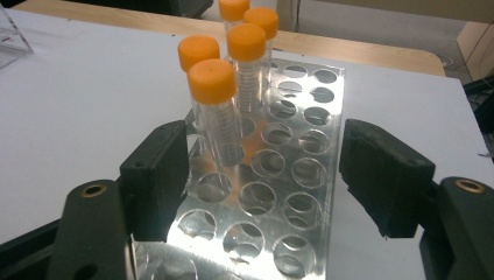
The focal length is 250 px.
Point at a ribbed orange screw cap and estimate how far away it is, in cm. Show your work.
Location: (246, 35)
Opposite edges: (227, 42), (265, 42)
Apparent span = 265 - 227 = 38 px
True span ≈ 2.0 cm
Distance = focal length * true span / apparent span = 250 * 2.0 / 38 = 13.2 cm
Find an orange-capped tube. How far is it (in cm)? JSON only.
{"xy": [211, 74], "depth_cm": 10.5}
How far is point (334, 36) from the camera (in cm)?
173.8
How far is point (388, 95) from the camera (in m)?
0.30
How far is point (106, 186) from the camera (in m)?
0.07
